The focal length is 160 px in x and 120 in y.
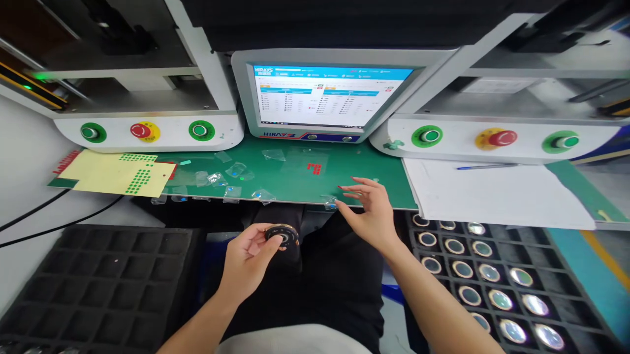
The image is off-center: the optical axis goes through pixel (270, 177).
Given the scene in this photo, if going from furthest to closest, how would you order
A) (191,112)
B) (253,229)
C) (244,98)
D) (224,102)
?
(191,112), (224,102), (244,98), (253,229)

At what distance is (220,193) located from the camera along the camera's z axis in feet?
1.137

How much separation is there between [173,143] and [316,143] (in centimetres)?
34.7

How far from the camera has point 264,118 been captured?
13.17 inches

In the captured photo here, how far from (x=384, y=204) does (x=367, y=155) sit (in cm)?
21.1

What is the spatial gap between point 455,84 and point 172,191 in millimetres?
676

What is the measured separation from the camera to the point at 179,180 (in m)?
0.365

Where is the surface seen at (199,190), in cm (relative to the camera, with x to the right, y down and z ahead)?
(-15.9, 3.9, 35.0)

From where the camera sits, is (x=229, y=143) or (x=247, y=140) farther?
(x=247, y=140)

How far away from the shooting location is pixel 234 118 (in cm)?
34.5

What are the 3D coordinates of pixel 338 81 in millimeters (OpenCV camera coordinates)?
(101, -191, 236)

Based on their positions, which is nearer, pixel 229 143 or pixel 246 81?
pixel 246 81

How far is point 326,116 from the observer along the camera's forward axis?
31.2 centimetres

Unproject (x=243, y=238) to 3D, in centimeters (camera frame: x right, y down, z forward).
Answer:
(-3.7, 10.7, 20.8)

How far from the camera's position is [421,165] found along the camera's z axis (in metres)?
0.363

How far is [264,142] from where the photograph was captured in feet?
1.354

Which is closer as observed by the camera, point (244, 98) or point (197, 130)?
point (244, 98)

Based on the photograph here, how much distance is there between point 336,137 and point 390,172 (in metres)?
0.170

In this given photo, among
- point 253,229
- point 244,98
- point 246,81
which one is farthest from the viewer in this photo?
point 244,98

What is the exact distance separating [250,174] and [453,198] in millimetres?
431

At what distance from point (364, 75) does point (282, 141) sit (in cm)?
22.5

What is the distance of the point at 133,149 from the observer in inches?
14.89

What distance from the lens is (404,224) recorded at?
459 mm
